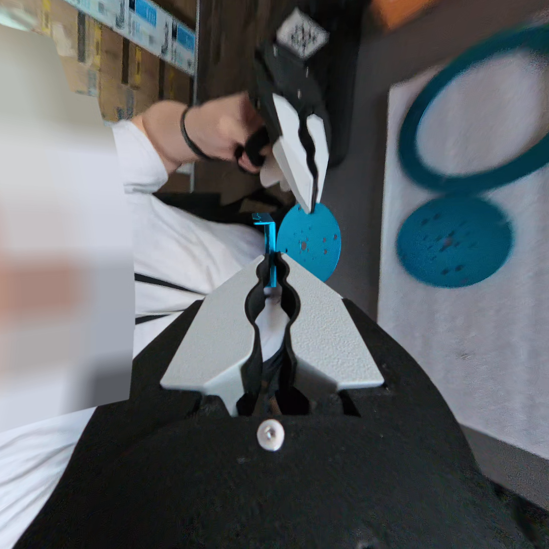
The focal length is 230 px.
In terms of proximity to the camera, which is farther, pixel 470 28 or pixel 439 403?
pixel 470 28

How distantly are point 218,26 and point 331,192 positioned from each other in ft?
8.578

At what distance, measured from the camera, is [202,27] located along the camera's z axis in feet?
7.015

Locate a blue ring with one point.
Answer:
[475,119]

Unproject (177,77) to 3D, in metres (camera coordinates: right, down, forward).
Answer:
(-0.903, -1.828, 2.135)

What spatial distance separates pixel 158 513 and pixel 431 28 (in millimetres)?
362

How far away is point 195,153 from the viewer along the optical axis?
1.042 feet

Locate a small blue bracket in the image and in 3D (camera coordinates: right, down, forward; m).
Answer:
[270,237], at (-0.003, -0.024, 0.150)

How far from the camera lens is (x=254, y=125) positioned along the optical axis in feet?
0.740

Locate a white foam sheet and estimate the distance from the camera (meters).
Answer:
(445, 326), 0.201 meters

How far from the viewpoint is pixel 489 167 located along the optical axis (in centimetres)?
18.2

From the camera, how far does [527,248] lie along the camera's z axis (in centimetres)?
16.7

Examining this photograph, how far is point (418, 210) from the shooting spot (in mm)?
216

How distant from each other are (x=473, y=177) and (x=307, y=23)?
19.0 centimetres

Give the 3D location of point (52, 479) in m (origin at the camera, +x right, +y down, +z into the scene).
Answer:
(-0.249, 0.230, 0.259)

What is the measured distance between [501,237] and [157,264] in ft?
1.191

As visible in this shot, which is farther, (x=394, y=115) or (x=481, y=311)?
(x=394, y=115)

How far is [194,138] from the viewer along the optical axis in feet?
0.955

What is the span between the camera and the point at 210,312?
8.9 cm

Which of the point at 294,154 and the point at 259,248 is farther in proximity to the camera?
the point at 259,248
